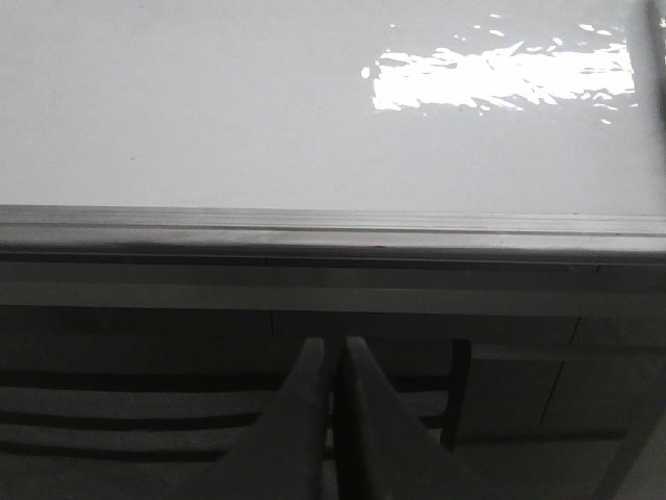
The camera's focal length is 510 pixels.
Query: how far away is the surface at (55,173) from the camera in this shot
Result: 247 millimeters
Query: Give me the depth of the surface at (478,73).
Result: 253 millimeters
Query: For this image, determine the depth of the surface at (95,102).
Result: 254 millimeters
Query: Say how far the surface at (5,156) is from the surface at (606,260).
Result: 286 millimeters
